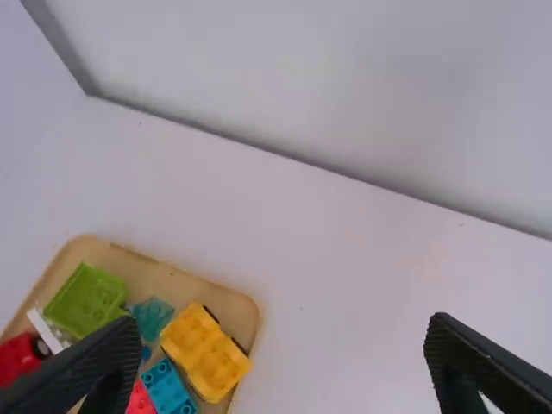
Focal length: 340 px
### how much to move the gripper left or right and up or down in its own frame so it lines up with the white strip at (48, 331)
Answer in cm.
24.7 to the left, then 19.6 down

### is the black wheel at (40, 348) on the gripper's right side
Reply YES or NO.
NO

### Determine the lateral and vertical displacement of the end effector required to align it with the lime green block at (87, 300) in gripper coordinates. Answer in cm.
21.1 to the left, then 17.3 down

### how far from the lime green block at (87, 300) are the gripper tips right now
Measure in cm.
34.4

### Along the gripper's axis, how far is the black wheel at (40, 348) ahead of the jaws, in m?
0.185

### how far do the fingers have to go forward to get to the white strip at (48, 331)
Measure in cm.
18.8

